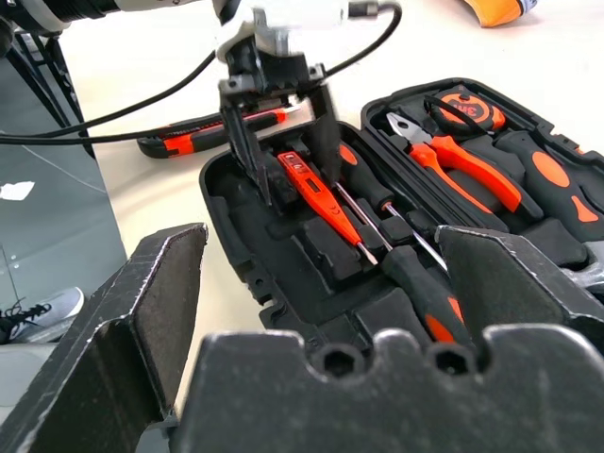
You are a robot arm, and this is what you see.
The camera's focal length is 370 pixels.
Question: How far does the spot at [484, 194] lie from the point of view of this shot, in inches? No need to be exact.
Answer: 11

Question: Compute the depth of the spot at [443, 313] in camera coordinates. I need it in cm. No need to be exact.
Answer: 21

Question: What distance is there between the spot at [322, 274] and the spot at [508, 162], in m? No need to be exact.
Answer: 0.17

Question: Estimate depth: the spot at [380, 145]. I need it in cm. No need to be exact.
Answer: 30

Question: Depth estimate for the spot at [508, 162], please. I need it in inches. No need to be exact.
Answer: 11

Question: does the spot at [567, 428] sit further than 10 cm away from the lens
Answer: Nope

